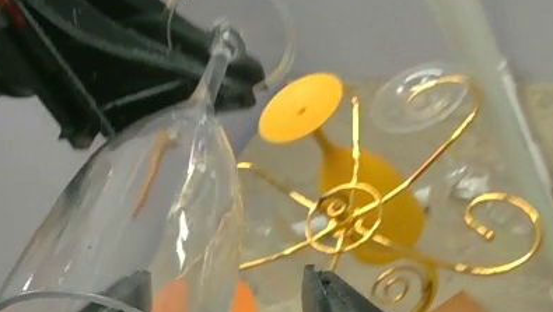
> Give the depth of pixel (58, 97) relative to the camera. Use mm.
306 millimetres or so.
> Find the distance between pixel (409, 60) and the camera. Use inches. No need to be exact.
38 inches or so.
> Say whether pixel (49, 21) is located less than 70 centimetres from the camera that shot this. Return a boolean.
True
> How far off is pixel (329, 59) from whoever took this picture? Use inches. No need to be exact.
Looks like 43 inches.
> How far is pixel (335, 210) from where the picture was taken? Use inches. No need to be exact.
I'd estimate 17 inches.
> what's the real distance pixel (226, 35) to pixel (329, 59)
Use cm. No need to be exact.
Somewhere around 80 centimetres.
